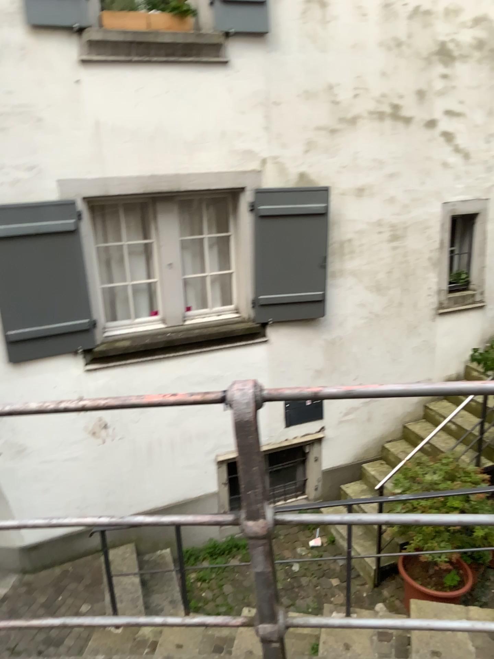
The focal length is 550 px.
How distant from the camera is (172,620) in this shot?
1.48 meters

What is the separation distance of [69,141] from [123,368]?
1.85 m

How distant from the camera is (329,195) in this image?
16.3 ft

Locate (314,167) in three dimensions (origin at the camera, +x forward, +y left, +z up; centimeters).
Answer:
(486, -59, 143)

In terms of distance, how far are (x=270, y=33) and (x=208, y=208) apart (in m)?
1.49

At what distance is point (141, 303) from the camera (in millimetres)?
4848

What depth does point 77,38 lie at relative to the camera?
3.91 metres

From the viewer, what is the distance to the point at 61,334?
4.35 metres

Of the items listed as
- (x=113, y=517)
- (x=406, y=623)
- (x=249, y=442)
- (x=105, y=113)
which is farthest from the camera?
(x=105, y=113)

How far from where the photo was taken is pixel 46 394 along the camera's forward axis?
4.32m

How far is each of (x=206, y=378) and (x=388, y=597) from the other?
2.29 meters

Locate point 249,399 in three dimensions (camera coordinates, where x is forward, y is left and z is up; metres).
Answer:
(1.19, 0.00, -0.16)

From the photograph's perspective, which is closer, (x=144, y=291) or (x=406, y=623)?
(x=406, y=623)

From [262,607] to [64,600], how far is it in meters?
3.76

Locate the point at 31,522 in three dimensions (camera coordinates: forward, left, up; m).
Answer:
(1.49, 0.59, -0.53)

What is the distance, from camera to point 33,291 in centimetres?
416

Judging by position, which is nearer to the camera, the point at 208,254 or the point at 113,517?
the point at 113,517

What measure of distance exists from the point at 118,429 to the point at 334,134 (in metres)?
3.21

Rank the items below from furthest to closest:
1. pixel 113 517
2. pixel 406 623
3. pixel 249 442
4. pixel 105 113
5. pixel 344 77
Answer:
pixel 344 77, pixel 105 113, pixel 406 623, pixel 113 517, pixel 249 442

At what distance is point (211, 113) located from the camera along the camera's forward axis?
4.41m

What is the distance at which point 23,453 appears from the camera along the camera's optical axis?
4.50m

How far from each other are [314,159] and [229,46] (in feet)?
3.82
